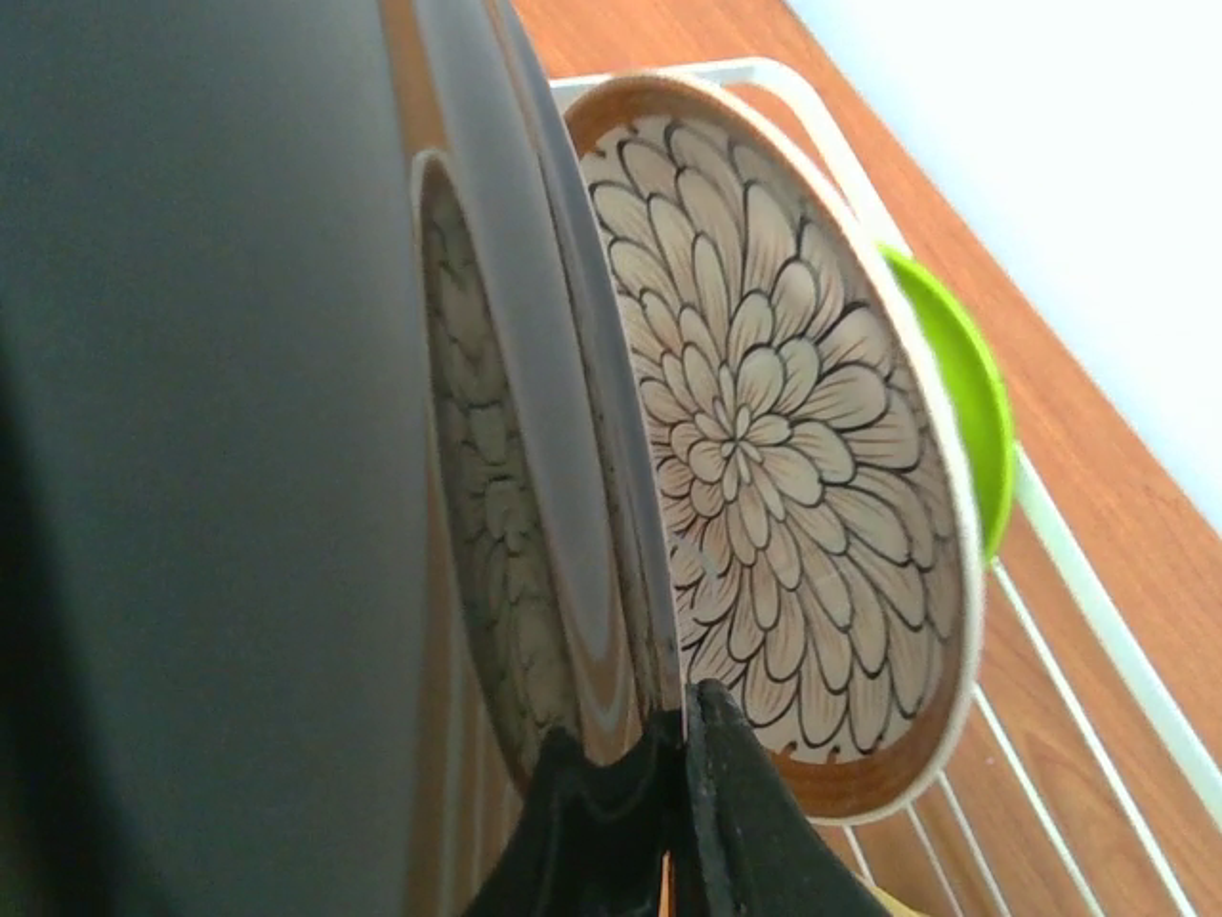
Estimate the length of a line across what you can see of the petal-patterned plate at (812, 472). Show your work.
Physical size ≈ 16.0 cm
Edge pixels: (724, 93), (880, 816)
Size in the image = sqrt((880 - 724)^2 + (816 - 93)^2) = 740 px
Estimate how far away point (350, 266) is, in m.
0.120
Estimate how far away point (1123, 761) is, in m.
0.343
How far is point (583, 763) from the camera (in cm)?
6.9
